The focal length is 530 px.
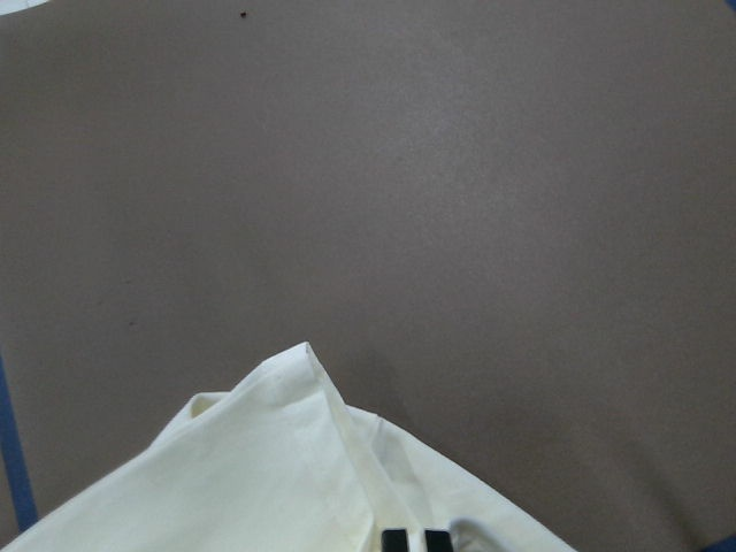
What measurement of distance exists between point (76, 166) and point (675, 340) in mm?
305

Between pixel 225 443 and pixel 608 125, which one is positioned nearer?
pixel 225 443

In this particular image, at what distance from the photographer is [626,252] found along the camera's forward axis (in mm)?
230

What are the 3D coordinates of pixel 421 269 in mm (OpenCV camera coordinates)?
(24, -2, 242)

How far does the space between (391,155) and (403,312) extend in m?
0.078

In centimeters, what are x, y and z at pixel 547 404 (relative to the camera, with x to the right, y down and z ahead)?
(7.3, 5.3, 21.8)

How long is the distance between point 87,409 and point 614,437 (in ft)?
0.765

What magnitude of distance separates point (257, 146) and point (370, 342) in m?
0.118

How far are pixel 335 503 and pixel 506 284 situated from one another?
11.6cm

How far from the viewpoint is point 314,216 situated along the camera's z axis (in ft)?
0.846

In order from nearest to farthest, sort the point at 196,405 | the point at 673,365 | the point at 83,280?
the point at 673,365
the point at 196,405
the point at 83,280

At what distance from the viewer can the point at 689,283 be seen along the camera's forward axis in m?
0.222

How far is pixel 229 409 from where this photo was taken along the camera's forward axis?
0.738 ft

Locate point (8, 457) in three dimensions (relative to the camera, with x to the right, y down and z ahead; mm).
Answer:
(-171, 87, 250)

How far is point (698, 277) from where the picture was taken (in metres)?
0.222

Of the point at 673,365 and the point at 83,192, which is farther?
the point at 83,192

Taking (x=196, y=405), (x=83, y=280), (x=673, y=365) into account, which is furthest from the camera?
(x=83, y=280)

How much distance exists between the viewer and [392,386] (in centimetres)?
22.9

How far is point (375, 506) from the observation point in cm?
20.5

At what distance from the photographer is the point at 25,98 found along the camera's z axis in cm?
30.7

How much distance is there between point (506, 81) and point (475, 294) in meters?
0.109

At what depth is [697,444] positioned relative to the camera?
206mm

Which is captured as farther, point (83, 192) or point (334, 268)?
point (83, 192)
